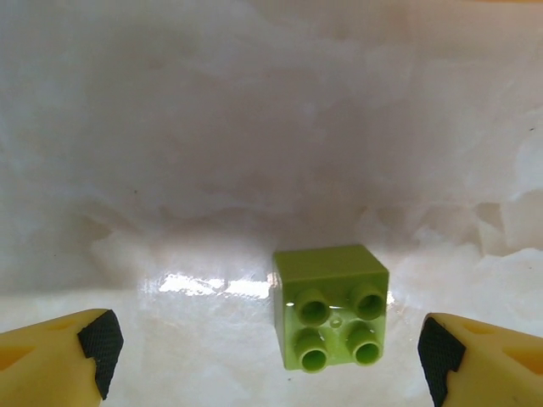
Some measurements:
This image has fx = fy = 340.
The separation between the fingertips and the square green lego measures 2.0 cm.
